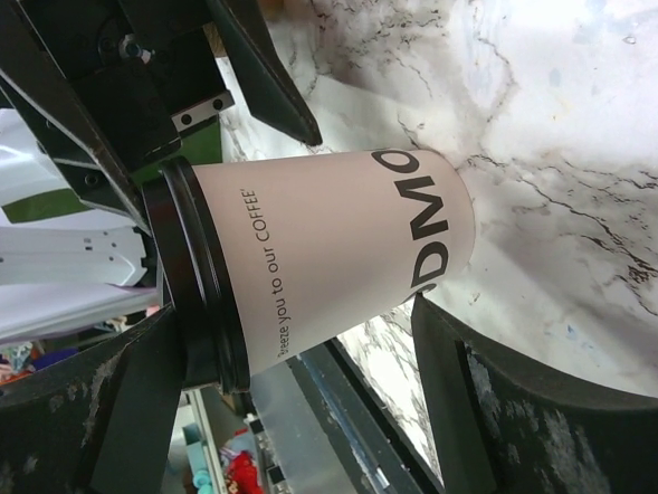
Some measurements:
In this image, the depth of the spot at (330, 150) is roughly 28.6 centimeters.
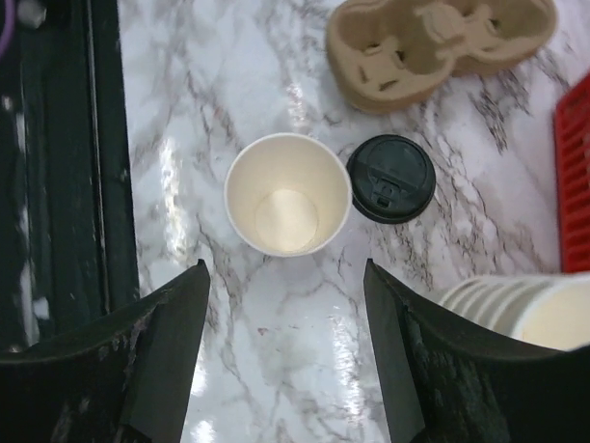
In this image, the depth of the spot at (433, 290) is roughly 36.3 centimeters.
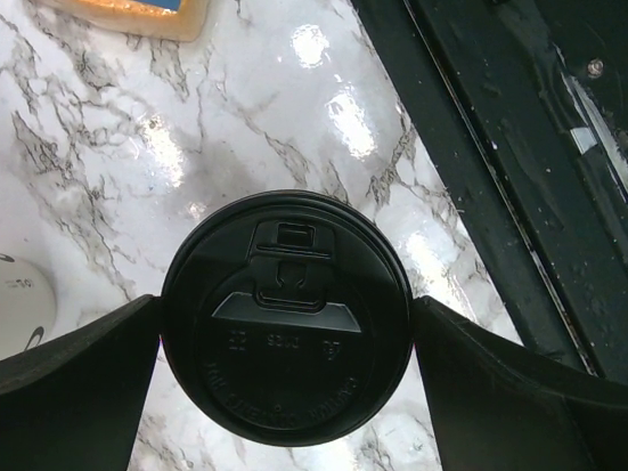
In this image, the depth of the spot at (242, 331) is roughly 14.3 centimeters.
